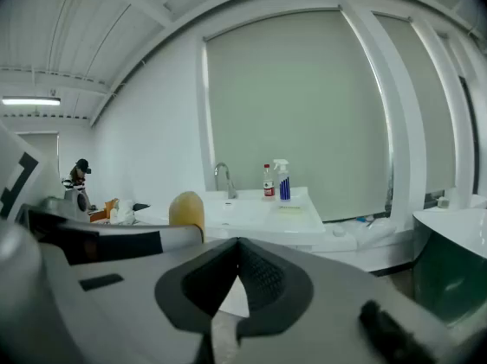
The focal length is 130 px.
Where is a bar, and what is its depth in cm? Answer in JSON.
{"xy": [185, 209], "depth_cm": 11.1}
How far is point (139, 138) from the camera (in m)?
1.391
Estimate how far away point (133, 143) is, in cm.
144.7
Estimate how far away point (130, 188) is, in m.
1.530
